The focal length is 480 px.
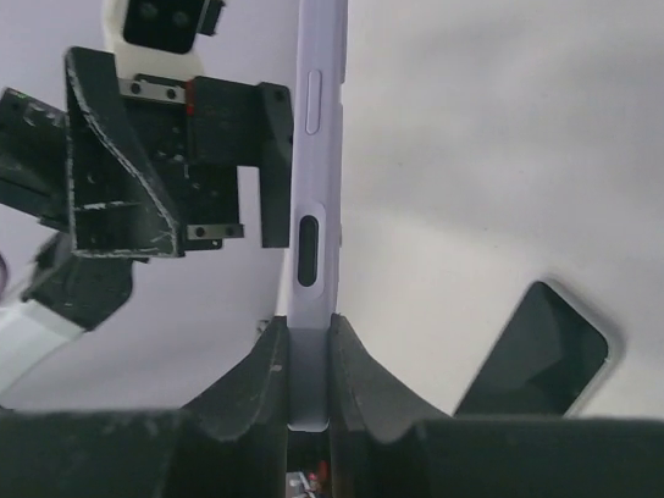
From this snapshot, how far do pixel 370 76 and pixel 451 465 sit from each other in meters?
0.57

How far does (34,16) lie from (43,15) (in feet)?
0.04

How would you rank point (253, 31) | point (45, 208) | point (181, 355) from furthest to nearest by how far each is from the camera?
1. point (181, 355)
2. point (253, 31)
3. point (45, 208)

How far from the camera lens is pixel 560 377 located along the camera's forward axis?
28.8cm

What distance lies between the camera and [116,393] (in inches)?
31.12

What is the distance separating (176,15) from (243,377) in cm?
24.3

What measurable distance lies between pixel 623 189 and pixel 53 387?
2.678 feet

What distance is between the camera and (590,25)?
304 mm

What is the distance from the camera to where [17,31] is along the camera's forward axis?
0.62 meters

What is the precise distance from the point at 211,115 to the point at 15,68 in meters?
0.52

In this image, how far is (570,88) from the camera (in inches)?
12.30

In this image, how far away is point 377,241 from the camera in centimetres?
51.3

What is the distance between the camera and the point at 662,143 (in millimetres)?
258

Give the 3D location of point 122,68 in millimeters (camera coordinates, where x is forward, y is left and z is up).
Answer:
(258, 114, 98)

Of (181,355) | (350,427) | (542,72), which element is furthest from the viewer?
(181,355)

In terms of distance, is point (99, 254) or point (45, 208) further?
point (45, 208)

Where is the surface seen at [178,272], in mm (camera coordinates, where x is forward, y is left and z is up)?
(790, 257, -40)

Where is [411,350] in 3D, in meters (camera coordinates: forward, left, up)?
(0.443, -0.074, -0.095)

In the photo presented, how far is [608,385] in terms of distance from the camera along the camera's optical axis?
0.891 feet

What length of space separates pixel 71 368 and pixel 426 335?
0.61 m

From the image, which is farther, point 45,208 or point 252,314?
point 252,314

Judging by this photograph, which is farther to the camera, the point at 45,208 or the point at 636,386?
the point at 45,208

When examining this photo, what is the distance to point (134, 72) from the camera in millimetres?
263
